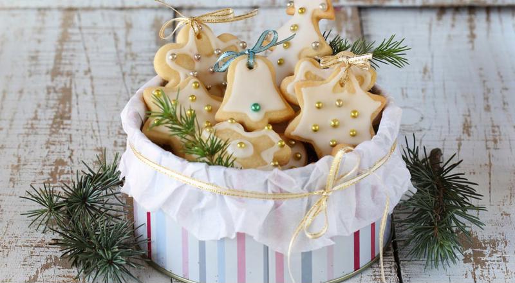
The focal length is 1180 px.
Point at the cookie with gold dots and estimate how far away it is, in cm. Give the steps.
Location: (334, 112)
Endpoints: (286, 128), (385, 98)
Size in the image = √((385 − 286)² + (128 − 98)²) = 103 px
Actual size ≈ 7.1 cm
Depth = focal length × actual size / size in the image = 1180 × 7.1 / 103 = 81.3 cm
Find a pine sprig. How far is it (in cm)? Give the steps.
Location: (438, 208)
Endpoints: (413, 136), (444, 267)
Size in the image = √((444 − 413)² + (267 − 136)²) = 135 px
Actual size ≈ 9.7 cm
Depth = focal length × actual size / size in the image = 1180 × 9.7 / 135 = 84.8 cm
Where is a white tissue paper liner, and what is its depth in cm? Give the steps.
Location: (256, 211)
Endpoints: (125, 182), (411, 188)
Size in the image = √((411 − 125)² + (188 − 182)²) = 286 px
Actual size ≈ 18.6 cm
Depth = focal length × actual size / size in the image = 1180 × 18.6 / 286 = 76.7 cm
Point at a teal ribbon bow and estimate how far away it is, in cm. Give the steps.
Location: (249, 51)
Endpoints: (214, 68), (294, 34)
Size in the image = √((294 − 214)² + (68 − 34)²) = 87 px
Actual size ≈ 6.0 cm
Depth = focal length × actual size / size in the image = 1180 × 6.0 / 87 = 81.4 cm
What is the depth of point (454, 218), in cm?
83.3
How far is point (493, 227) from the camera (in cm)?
87.7
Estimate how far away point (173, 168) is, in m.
0.765
